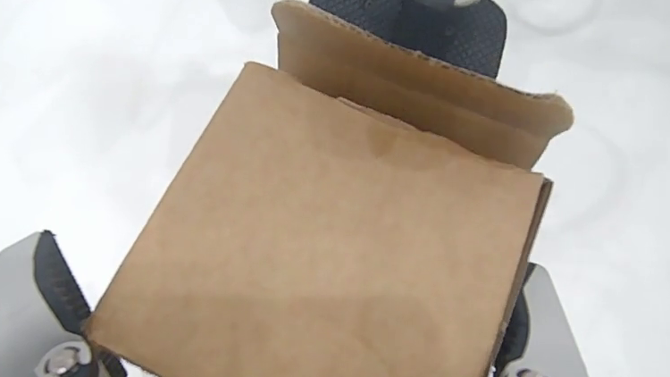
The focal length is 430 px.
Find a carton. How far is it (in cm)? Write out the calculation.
Pixel: (332, 293)
Edge pixels: (171, 184), (511, 309)
Size in the image = √((511 - 171)² + (309 - 184)²) = 362 px
True size ≈ 8.1 cm
Depth = focal length · true size / size in the image = 430 · 8.1 / 362 = 9.6 cm
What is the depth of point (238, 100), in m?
0.11
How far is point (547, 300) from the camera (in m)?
0.10
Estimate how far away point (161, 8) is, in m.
0.23
